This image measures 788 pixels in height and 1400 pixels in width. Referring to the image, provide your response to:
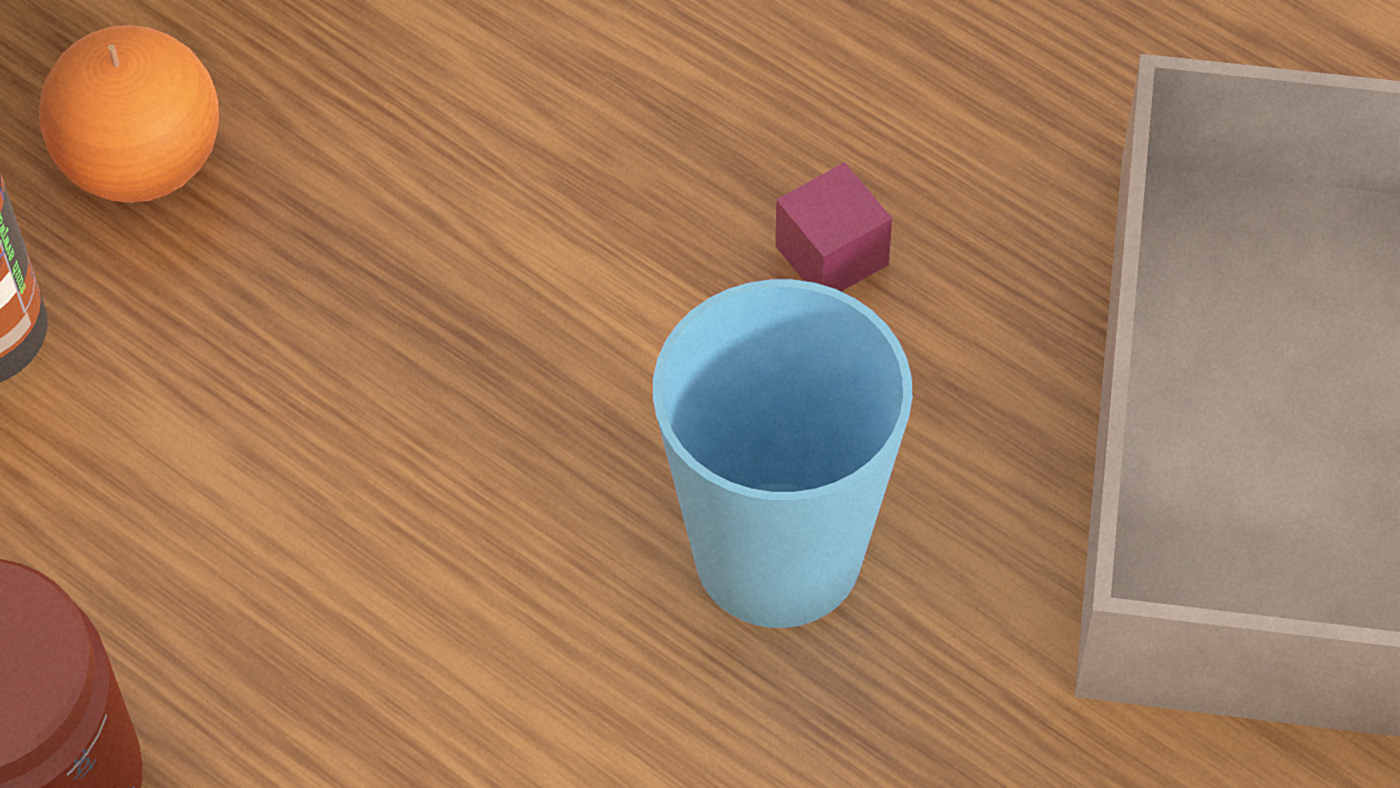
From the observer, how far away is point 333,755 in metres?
1.10

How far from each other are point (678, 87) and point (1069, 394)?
0.20m

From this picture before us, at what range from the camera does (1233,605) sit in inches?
44.11

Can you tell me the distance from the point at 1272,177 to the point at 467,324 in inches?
12.19

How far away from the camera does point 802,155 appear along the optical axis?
1.23 metres

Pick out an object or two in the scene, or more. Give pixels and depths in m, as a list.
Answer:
- cube (833, 230): 1.171 m

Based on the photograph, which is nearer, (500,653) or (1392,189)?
(500,653)

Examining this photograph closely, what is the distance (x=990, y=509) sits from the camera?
114.5 centimetres

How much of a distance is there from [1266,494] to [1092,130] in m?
0.17

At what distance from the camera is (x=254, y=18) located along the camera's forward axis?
4.147 ft

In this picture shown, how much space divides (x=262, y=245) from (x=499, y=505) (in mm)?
146

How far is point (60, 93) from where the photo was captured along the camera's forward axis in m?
1.18

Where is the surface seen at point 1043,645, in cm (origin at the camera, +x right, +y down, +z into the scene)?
(12.0, 8.8, 111.6)

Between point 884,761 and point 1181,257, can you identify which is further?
point 1181,257

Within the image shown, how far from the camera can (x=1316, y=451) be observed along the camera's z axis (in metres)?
1.15

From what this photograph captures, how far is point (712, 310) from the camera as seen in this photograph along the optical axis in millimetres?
1059

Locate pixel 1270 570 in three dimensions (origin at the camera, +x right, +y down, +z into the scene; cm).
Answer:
(20.1, 6.2, 112.8)

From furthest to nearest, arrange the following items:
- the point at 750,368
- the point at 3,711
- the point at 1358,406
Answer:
the point at 1358,406 > the point at 750,368 > the point at 3,711
